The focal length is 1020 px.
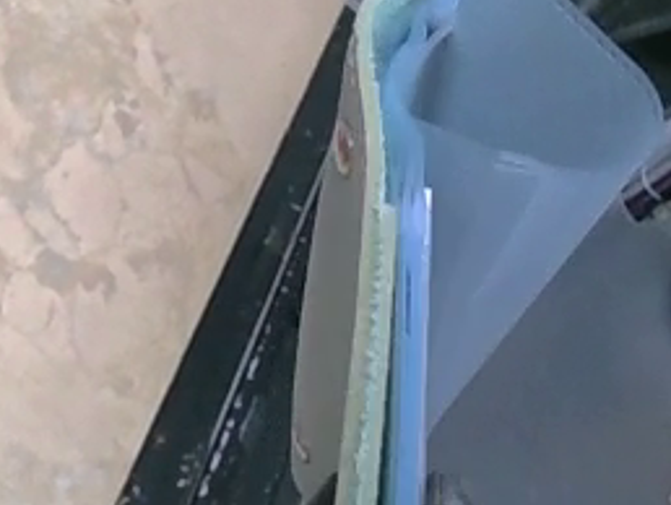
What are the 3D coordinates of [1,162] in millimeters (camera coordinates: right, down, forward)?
(-188, -50, 603)

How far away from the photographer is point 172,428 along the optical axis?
57.7 centimetres

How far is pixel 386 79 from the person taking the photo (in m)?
0.115

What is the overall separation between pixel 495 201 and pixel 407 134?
2.0cm

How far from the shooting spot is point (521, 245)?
129 millimetres

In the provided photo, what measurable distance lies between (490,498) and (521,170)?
0.579 m

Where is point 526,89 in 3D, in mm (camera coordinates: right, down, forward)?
(24, -20, 124)

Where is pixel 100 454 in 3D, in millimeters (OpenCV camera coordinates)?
(-123, 107, 544)

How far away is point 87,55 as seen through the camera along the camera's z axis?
0.681 meters

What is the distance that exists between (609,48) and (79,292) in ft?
1.645

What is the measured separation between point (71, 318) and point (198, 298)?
85 millimetres

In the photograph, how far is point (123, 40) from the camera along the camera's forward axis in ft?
2.322

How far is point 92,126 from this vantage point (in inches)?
25.76

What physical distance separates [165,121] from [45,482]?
0.875 feet

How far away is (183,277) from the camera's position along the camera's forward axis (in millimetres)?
636

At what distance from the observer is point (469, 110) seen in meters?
0.127

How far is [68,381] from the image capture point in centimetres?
55.7

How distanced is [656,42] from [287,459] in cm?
45.4
